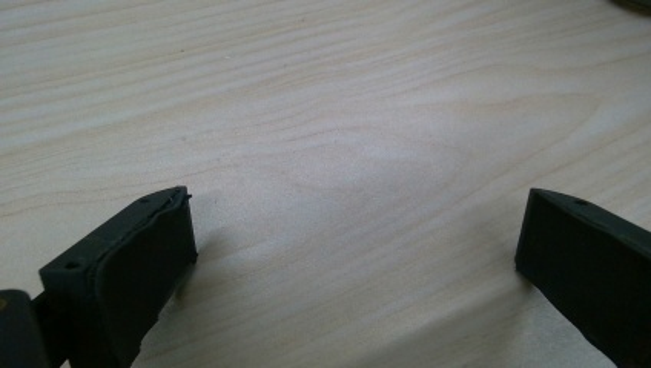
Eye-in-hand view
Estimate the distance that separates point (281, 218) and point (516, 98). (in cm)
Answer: about 9.7 cm
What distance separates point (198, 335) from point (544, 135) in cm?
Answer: about 12.8 cm
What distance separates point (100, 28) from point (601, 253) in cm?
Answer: about 18.5 cm
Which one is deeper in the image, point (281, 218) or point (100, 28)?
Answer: point (100, 28)
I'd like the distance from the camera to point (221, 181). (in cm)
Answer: about 10.9 cm
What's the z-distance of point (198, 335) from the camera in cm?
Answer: about 8.8 cm
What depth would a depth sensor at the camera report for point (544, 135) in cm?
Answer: about 11.6 cm
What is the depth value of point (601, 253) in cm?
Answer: about 6.1 cm
